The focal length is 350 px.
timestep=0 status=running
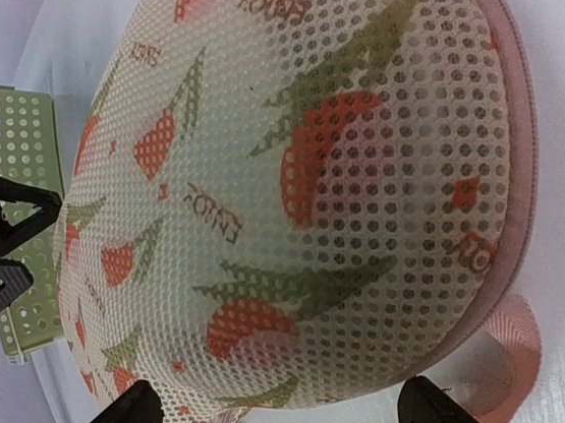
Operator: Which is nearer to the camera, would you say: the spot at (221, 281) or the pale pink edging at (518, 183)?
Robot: the pale pink edging at (518, 183)
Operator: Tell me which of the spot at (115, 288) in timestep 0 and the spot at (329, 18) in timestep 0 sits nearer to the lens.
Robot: the spot at (329, 18) in timestep 0
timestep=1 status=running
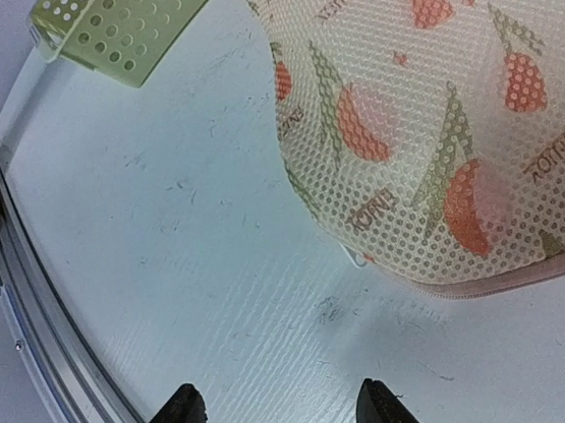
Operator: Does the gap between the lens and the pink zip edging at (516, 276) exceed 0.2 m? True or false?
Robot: false
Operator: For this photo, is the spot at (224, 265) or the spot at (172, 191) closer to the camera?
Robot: the spot at (224, 265)
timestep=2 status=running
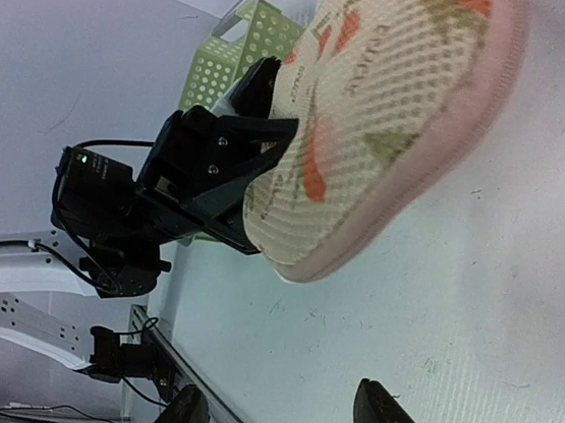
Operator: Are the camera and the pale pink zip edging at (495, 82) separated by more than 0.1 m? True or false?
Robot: false
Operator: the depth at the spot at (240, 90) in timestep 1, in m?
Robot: 0.210 m
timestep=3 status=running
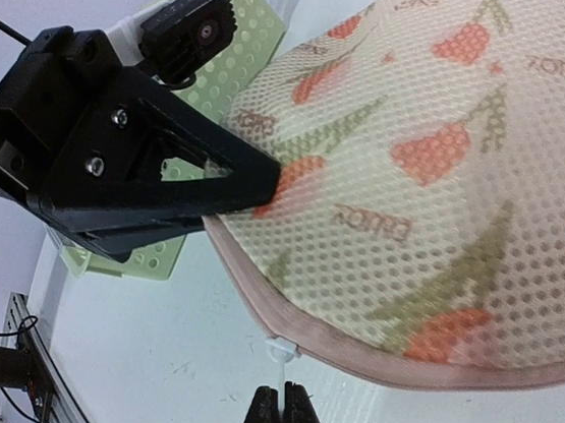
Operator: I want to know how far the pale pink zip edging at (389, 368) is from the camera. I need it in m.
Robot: 0.076 m
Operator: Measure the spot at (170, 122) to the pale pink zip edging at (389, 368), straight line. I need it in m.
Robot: 0.108 m
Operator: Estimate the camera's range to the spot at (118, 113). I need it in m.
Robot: 0.118 m
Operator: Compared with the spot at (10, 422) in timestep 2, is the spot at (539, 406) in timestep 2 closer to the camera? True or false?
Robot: true
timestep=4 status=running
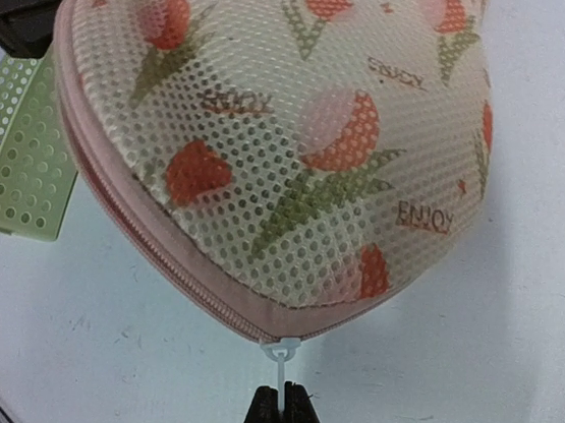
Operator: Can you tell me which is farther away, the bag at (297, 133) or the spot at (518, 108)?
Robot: the spot at (518, 108)
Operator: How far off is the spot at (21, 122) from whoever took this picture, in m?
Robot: 0.224 m
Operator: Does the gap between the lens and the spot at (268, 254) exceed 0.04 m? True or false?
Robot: true
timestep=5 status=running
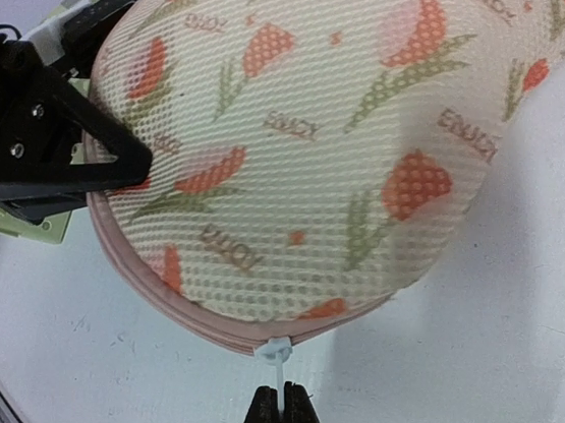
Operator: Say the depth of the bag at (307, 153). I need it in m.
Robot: 0.120 m
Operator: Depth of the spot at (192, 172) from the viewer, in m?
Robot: 0.136 m
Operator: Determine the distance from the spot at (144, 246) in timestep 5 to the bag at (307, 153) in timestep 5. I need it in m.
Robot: 0.075 m
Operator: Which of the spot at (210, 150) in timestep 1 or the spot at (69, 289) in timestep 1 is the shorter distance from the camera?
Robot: the spot at (210, 150) in timestep 1
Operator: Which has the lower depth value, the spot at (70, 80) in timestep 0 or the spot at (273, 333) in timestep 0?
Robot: the spot at (273, 333) in timestep 0
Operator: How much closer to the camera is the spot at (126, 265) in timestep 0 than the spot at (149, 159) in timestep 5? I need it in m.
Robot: 0.033 m
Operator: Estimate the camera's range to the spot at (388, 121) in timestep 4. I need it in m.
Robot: 0.111 m
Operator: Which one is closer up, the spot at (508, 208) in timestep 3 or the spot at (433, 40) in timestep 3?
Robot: the spot at (508, 208) in timestep 3
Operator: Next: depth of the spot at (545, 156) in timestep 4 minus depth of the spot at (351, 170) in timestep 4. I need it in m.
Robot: 0.028 m
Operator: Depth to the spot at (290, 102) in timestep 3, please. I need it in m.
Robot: 0.129 m
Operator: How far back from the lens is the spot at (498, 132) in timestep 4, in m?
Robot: 0.146 m
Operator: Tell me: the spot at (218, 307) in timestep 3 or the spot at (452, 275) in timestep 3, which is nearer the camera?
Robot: the spot at (452, 275) in timestep 3
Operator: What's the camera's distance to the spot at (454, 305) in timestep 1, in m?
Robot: 0.132 m
